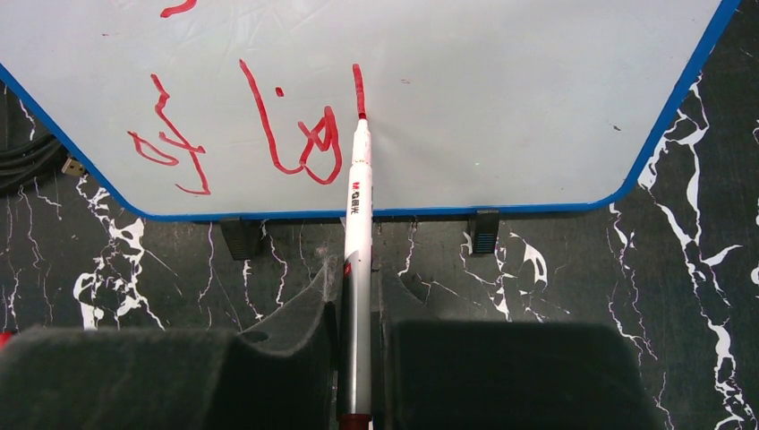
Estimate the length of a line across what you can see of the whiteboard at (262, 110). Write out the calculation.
Actual size ≈ 29.6 cm
Edge pixels: (32, 110), (674, 110)
Size in pixels = 674 - 32 = 642 px
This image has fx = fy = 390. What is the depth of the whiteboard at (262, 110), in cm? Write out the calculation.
Depth = focal length × actual size / size in pixels = 390 × 29.6 / 642 = 18.0 cm
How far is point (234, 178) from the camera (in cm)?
21.5
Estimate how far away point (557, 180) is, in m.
0.200
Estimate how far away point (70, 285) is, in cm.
27.8
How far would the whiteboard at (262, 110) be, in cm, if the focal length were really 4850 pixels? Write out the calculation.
Depth = focal length × actual size / size in pixels = 4850 × 29.6 / 642 = 223.6 cm
